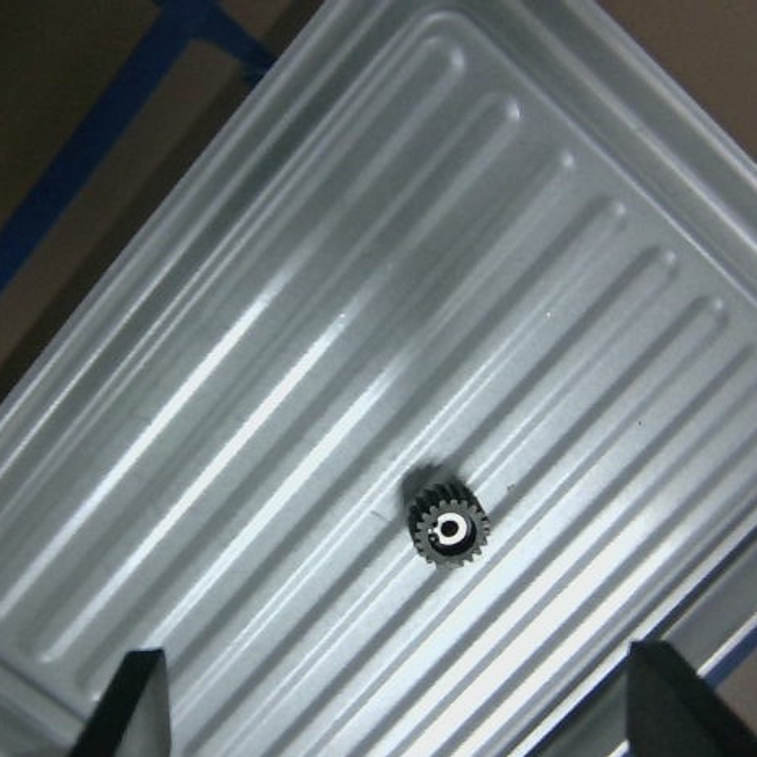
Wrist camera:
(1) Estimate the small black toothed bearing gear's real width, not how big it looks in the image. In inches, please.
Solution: approx. 0.8 inches
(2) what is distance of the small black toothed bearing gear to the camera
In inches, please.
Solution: approx. 8.2 inches
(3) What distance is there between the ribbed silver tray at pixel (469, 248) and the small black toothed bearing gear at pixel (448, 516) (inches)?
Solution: approx. 2.9 inches
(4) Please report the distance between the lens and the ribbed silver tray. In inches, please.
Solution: approx. 8.0 inches
